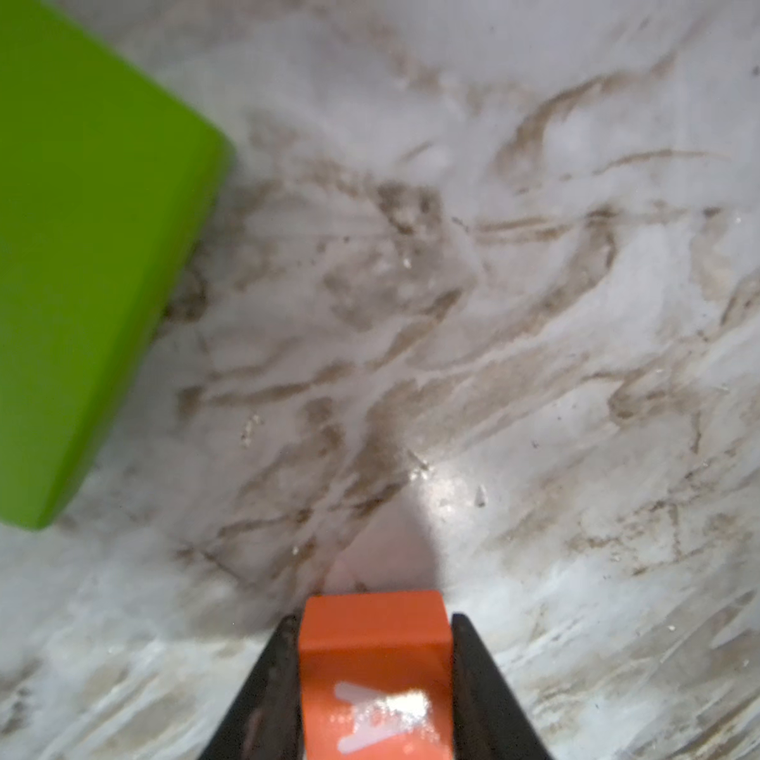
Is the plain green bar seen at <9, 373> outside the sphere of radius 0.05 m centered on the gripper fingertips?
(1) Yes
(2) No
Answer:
(1)
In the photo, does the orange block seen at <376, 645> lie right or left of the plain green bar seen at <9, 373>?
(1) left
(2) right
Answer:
(2)
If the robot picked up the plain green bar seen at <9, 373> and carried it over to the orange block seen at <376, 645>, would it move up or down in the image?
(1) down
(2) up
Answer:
(1)
